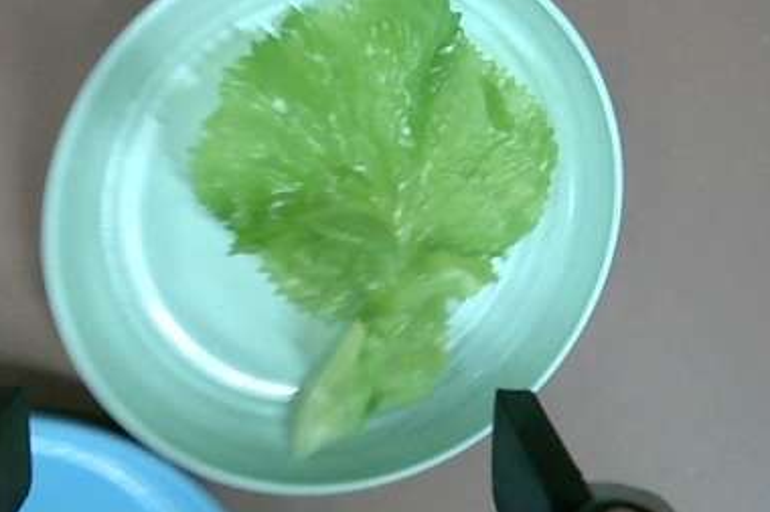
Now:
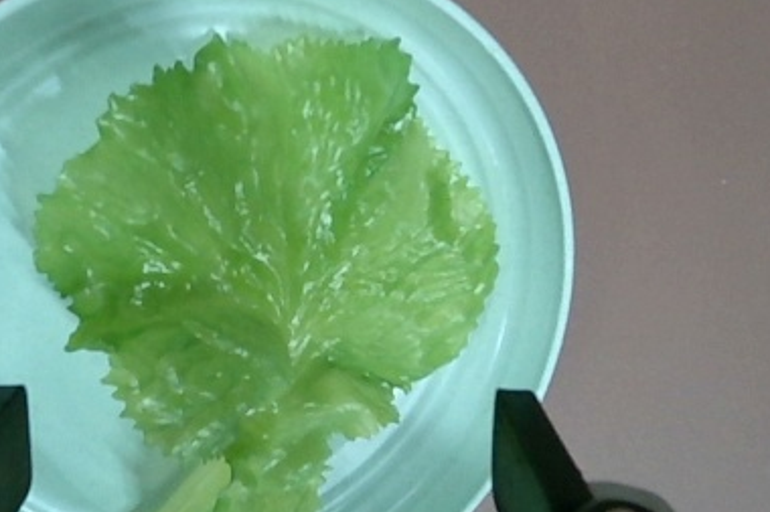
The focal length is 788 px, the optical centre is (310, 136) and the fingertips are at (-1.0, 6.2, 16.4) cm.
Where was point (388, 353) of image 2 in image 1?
[477, 228]
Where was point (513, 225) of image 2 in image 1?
[563, 108]
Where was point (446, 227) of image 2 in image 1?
[504, 120]
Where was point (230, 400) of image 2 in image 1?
[354, 273]
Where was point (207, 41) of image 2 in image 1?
[287, 14]
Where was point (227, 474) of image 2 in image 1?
[364, 331]
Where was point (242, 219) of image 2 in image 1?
[338, 142]
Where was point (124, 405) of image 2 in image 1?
[276, 286]
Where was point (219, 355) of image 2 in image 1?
[340, 243]
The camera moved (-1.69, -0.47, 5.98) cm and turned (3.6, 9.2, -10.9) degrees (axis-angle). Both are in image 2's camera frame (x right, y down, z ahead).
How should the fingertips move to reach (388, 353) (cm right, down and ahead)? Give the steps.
Match in image 1: (477, 228)
Lens distortion: small
Without the rotation = (477, 228) rotated by (-3.6, -9.2, 10.9) degrees = (325, 294)
Disparity in x = 325 - 388 = -63 px
Pixels from centre = 325 - 310 = 15 px
Depth = (focal length * move right - pixels from centre * move ahead) / disparity = (788 * (-1.69) - 15 * 5.98) / (-63) = (-1331.72 - 89.7) / (-63) = -1421.42 / (-63) = 22.6 cm
Right of the camera = (x - centre x) * depth / focal length = (388 - 310) * 22.6 / 788 = 2.2 cm
Down from the camera = (y - centre y) * depth / focal length = (353 - 136) * 22.6 / 788 = 6.2 cm
Offset = (right, down, depth) - fingertips = (2.2, 6.2, 22.6) - (-1.0, 6.2, 16.4) = (3.2, 0.0, 6.2) cm
If I closed now, would that point be between the fingertips? no
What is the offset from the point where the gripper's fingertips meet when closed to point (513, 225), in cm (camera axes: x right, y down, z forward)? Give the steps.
Match in image 1: (563, 108)
Lens distortion: small
Without the rotation = (563, 108) rotated by (-3.6, -9.2, 10.9) degrees = (426, 192)
Disparity in x = 426 - 513 = -87 px
Pixels from centre = 426 - 310 = 116 px
Depth = (focal length * move right - pixels from centre * move ahead) / disparity = (788 * (-1.69) - 116 * 5.98) / (-87) = (-1331.72 - 693.68) / (-87) = -2025.4 / (-87) = 23.3 cm
Right of the camera = (x - centre x) * depth / focal length = (513 - 310) * 23.3 / 788 = 6.0 cm
Down from the camera = (y - centre y) * depth / focal length = (225 - 136) * 23.3 / 788 = 2.6 cm
Offset = (right, down, depth) - fingertips = (6.0, 2.6, 23.3) - (-1.0, 6.2, 16.4) = (7.0, -3.6, 6.9) cm
If I closed now, would that point be between the fingertips? no
